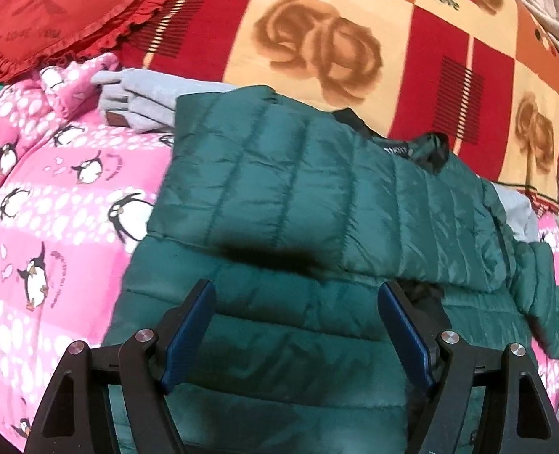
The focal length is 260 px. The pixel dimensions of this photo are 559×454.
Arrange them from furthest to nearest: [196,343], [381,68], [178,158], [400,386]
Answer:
[381,68], [178,158], [400,386], [196,343]

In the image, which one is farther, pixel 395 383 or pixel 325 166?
pixel 325 166

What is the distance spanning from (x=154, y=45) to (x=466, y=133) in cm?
56.1

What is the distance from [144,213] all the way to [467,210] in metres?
0.36

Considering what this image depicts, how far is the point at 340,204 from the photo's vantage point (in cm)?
20.2

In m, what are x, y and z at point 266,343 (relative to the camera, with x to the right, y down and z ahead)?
(-0.009, 0.070, 0.145)

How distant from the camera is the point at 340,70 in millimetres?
332

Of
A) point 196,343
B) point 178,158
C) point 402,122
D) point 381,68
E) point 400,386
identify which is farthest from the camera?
point 402,122

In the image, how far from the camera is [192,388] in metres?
0.12

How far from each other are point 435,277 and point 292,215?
141 millimetres

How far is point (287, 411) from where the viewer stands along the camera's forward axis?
0.12 m

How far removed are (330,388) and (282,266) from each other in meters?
0.09

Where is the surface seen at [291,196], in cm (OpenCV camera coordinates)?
(0.9, -2.3, 19.6)

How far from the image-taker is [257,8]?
0.30 m

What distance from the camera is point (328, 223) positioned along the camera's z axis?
192mm

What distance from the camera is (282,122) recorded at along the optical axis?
23.2cm

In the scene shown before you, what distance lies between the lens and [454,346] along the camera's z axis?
0.06 m

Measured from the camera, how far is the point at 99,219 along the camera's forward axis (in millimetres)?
189

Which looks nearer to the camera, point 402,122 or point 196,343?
point 196,343

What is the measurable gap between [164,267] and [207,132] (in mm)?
120

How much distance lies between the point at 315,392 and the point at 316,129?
222 millimetres

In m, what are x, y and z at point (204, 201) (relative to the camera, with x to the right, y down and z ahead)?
(-0.055, -0.018, 0.184)

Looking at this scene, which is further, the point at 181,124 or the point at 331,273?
the point at 181,124
